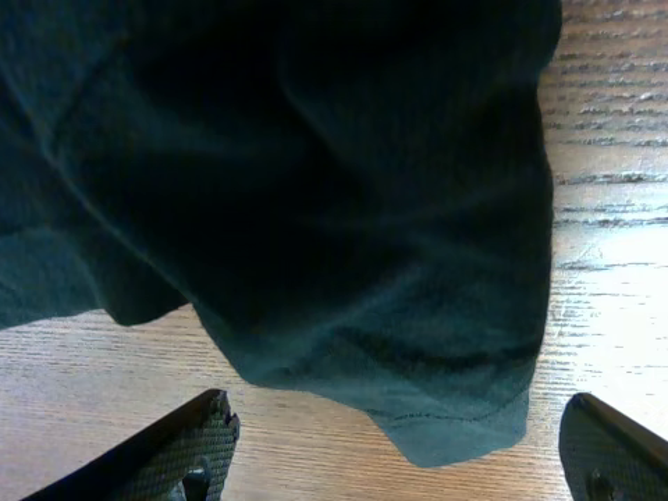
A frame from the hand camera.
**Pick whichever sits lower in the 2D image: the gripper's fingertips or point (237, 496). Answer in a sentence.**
In the 2D image, point (237, 496) appears lower than the gripper's fingertips.

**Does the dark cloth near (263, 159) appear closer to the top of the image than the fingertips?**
Yes.

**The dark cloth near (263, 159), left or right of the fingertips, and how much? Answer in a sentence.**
The lateral offset of the dark cloth near (263, 159) from the gripper fingertips is 23 mm to the left.

